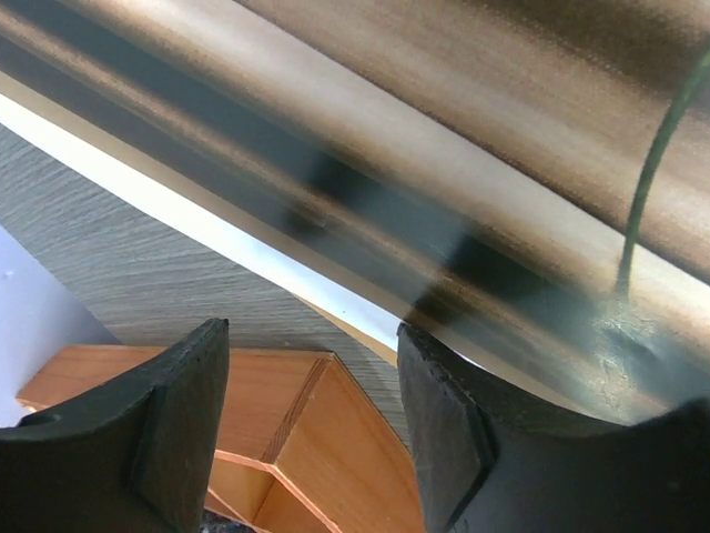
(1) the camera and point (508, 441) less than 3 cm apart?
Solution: No.
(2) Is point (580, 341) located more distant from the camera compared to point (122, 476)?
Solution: Yes.
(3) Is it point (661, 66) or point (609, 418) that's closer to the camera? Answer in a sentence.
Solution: Point (661, 66) and point (609, 418) differ in depth, and the closer of them is point (661, 66).
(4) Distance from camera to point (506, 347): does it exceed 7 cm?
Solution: Yes.
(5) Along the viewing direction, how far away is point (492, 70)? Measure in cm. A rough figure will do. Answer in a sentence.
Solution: Looking through the camera, point (492, 70) is about 9 cm away.
